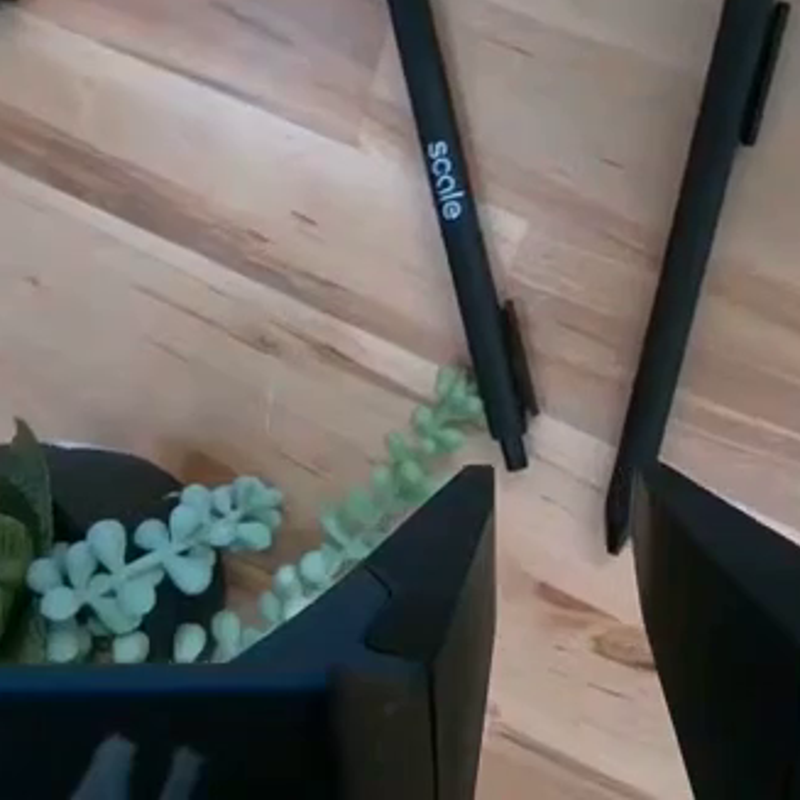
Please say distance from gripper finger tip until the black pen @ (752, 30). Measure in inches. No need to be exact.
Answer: About 4 in
